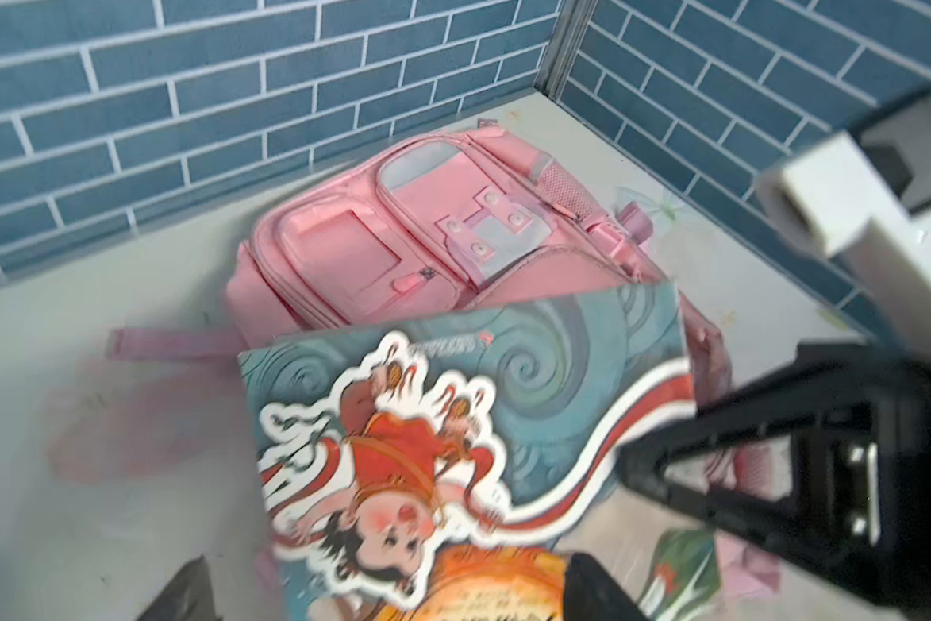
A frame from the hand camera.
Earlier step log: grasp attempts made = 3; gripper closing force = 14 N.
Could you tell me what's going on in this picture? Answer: An illustrated book or flat printed item with an upside-down cartoon child on it is in front of a pink backpack on a pale surface, with brick-patterned walls behind and dark gripper parts at the edges.
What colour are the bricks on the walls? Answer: Blue-grey with white lines
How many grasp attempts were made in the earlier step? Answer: There were 3 grasp attempts made in the earlier step.
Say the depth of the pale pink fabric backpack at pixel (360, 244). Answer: About 19.0 in.
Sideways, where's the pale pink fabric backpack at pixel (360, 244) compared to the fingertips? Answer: 1.0 in to the left.
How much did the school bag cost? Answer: I can't tell its price from the photo.
